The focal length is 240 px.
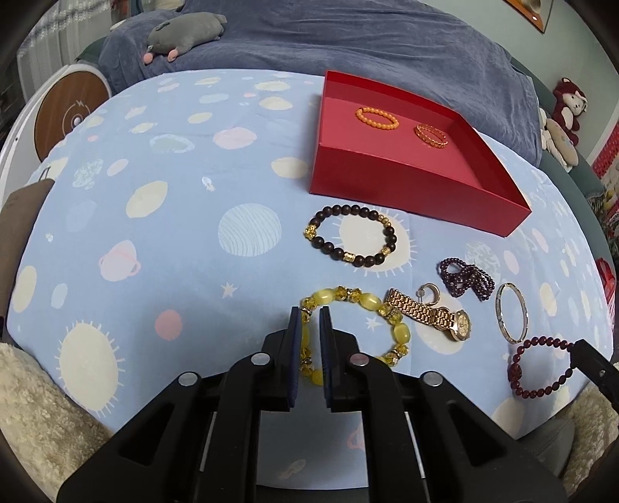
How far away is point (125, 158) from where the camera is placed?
19.3 cm

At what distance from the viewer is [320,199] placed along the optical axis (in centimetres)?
19.2

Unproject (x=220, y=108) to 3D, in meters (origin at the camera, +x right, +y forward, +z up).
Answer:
(-0.122, 0.265, 0.195)

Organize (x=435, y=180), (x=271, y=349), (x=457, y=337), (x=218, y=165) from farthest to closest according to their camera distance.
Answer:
(x=218, y=165) → (x=435, y=180) → (x=457, y=337) → (x=271, y=349)

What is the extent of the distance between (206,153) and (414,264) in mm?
216

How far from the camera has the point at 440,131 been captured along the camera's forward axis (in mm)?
333

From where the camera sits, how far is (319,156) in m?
0.161

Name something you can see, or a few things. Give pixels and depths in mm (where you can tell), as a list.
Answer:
- orange bracelet [377,117]
- red box [406,181]: 172 mm
- red bracelet [542,364]
- grey plush toy [185,35]
- gold watch [430,315]: 147 mm
- yellow bead bracelet [402,332]

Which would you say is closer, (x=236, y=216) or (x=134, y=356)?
(x=134, y=356)

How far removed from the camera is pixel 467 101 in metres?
0.741

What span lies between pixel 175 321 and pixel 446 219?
0.239 m

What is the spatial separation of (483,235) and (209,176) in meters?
0.279

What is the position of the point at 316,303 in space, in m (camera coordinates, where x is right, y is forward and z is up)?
(0.004, 0.143, -0.032)

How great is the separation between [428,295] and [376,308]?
47 millimetres

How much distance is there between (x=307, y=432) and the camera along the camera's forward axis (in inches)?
3.99

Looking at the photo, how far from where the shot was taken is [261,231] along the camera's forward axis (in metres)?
0.166

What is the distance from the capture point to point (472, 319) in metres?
0.153

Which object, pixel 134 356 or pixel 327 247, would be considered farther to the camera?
pixel 327 247
